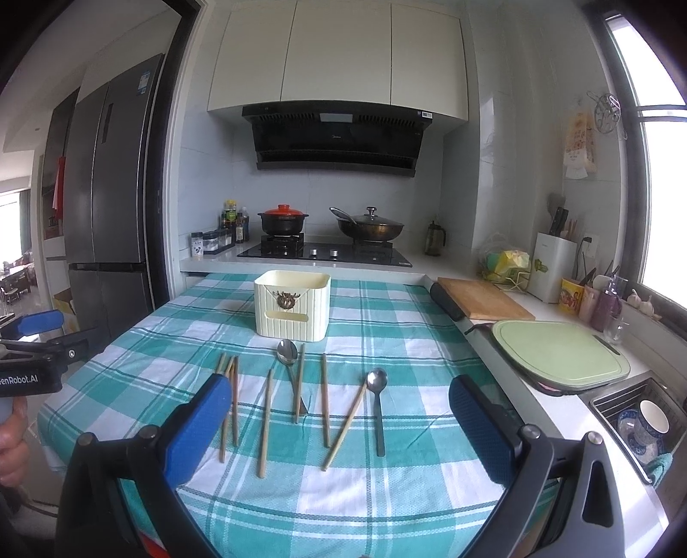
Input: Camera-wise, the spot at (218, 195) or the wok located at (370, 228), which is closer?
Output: the wok located at (370, 228)
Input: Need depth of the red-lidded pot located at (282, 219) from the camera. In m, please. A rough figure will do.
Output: 1.17 m
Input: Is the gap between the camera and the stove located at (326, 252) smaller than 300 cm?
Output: yes
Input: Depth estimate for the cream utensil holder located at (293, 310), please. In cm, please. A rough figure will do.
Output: 56 cm
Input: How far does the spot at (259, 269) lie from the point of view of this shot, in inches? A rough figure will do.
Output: 40 in
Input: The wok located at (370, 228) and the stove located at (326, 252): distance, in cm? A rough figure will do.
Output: 23 cm
